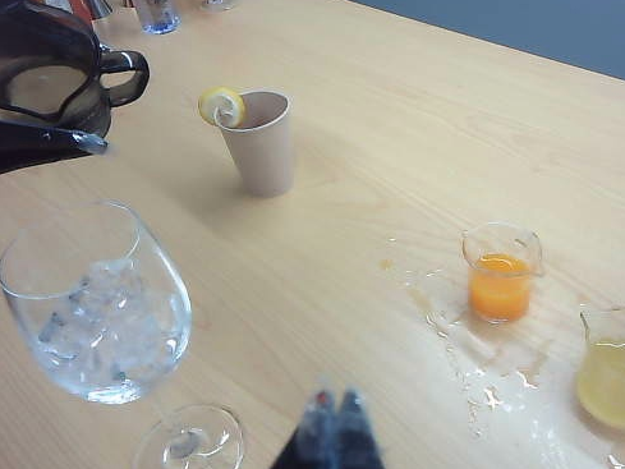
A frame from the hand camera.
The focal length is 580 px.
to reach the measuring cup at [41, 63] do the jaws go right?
no
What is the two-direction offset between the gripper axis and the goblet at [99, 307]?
left 6 in, down 5 in
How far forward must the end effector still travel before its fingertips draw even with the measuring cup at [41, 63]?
8 in
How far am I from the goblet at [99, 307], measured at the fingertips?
10 in
